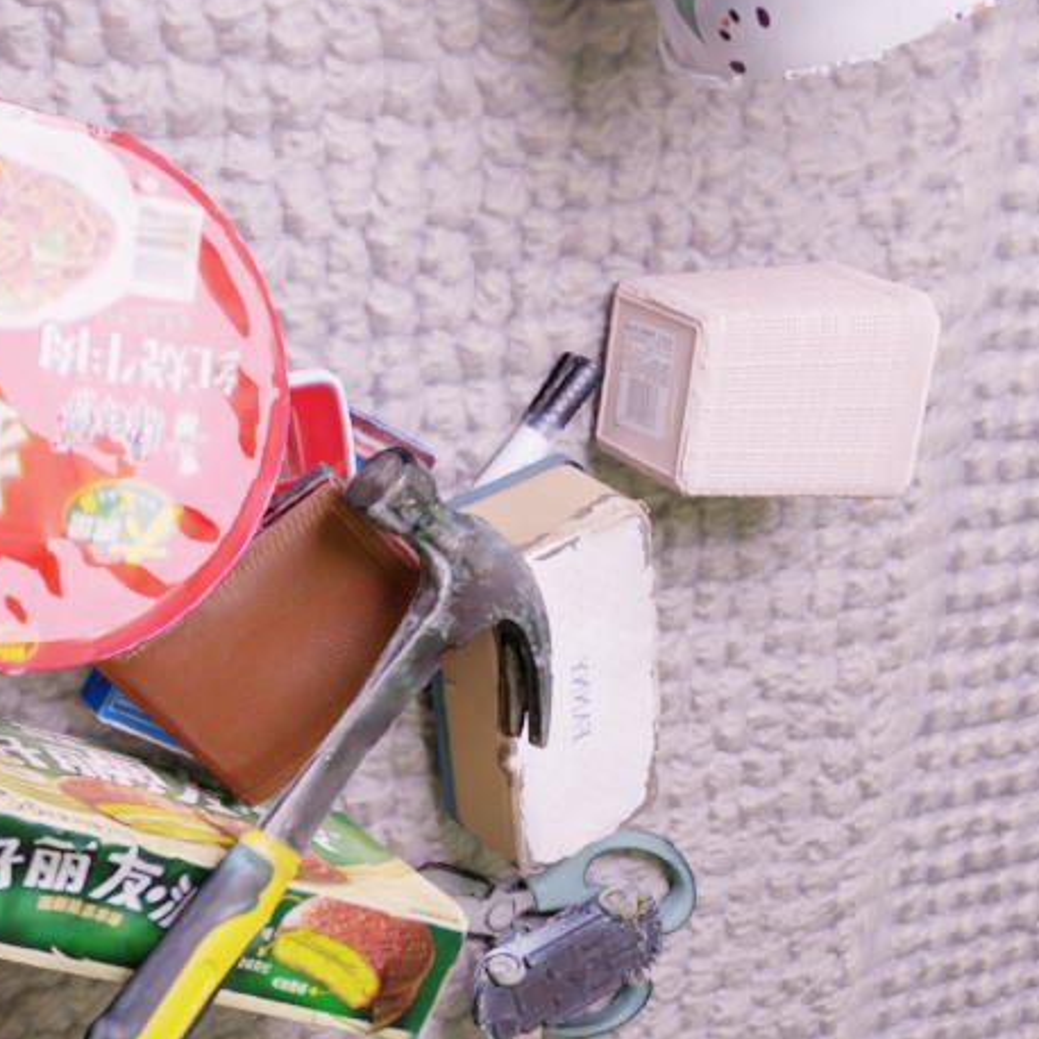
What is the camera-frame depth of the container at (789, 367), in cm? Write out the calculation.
Edge pixels: (600, 384), (930, 384)
Actual size across the line of sight ≈ 14.0 cm
Size in the image = 930 − 600 = 330 px
Focal length ≈ 2080 px
Depth = focal length × actual size ÷ size in the image = 2080 × 14.0 ÷ 330 = 88.2 cm
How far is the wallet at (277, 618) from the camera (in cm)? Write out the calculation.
Edge pixels: (169, 747), (390, 536)
Actual size across the line of sight ≈ 12.0 cm
Size in the image = √((390 − 169)² + (747 − 536)²) = 306 px
Depth = focal length × actual size ÷ size in the image = 2080 × 12.0 ÷ 306 = 81.6 cm
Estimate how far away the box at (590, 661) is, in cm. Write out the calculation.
Edge pixels: (545, 458), (545, 866)
Actual size across the line of sight ≈ 17.5 cm
Size in the image = 866 − 458 = 408 px
Depth = focal length × actual size ÷ size in the image = 2080 × 17.5 ÷ 408 = 89.2 cm
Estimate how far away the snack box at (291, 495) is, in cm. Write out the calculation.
Edge pixels: (390, 425), (117, 730)
Actual size across the line of sight ≈ 16.6 cm
Size in the image = √((390 − 117)² + (730 − 425)²) = 409 px
Depth = focal length × actual size ÷ size in the image = 2080 × 16.6 ÷ 409 = 84.4 cm
